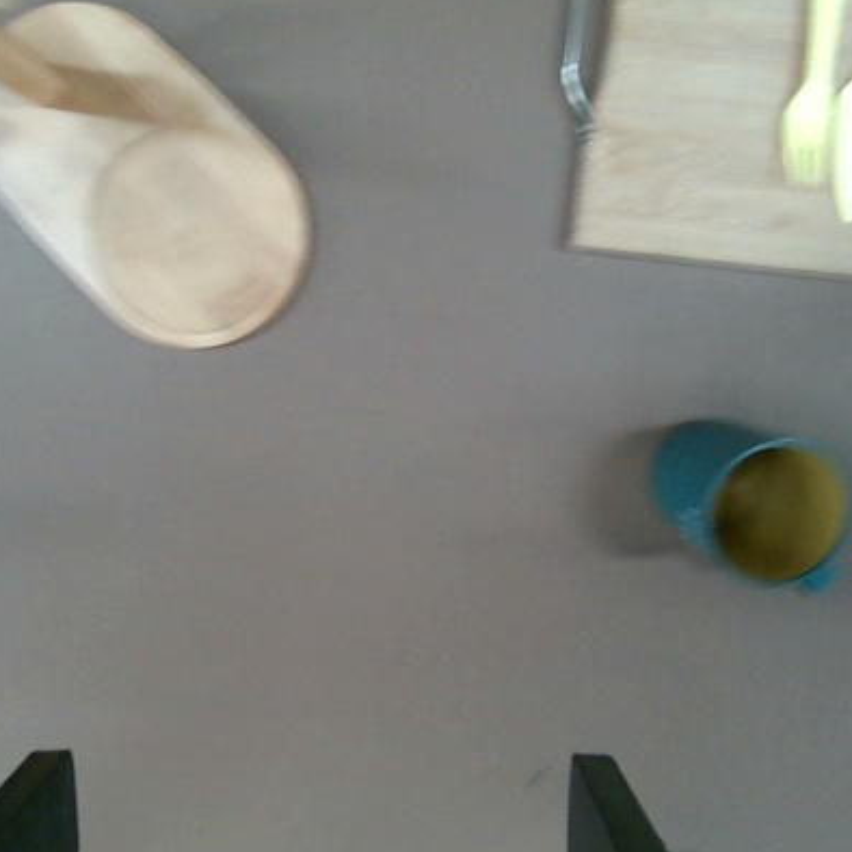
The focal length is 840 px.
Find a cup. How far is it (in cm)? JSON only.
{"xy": [760, 502], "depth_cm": 51.9}
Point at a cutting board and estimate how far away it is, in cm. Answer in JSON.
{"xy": [682, 182], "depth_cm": 48.7}
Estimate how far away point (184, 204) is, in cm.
49.2
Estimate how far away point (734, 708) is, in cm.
57.9
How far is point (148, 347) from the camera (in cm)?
52.1
